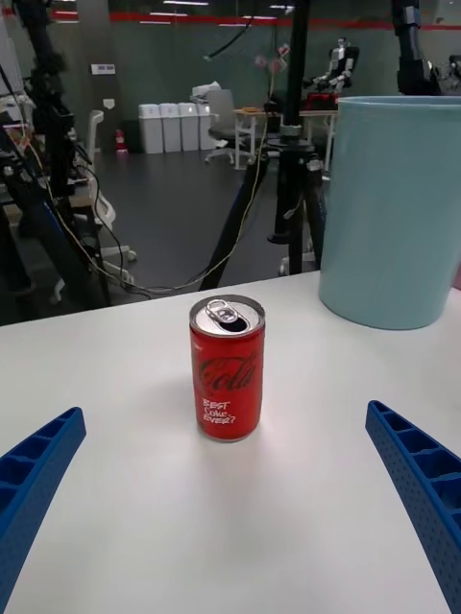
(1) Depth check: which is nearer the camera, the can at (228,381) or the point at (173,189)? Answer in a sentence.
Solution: From the camera's viewpoint, the closer of the can at (228,381) and the point at (173,189) is the can at (228,381).
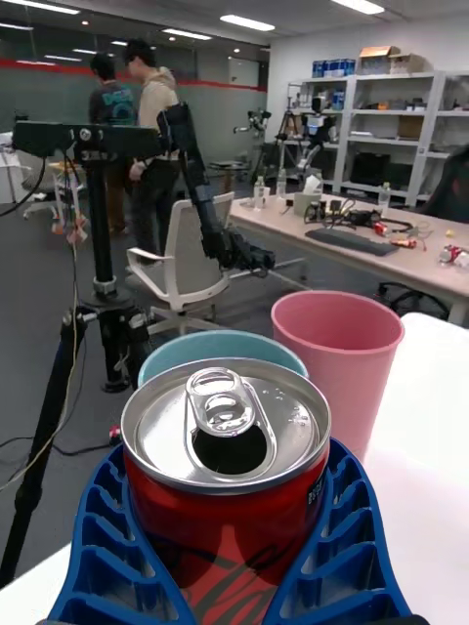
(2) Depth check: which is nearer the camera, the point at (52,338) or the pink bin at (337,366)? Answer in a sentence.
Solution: From the camera's viewpoint, the closer of the point at (52,338) and the pink bin at (337,366) is the pink bin at (337,366).
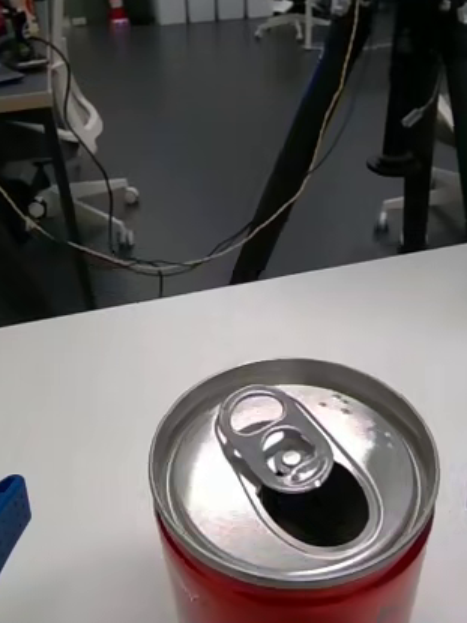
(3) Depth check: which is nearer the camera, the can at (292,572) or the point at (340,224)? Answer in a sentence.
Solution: From the camera's viewpoint, the closer of the can at (292,572) and the point at (340,224) is the can at (292,572).
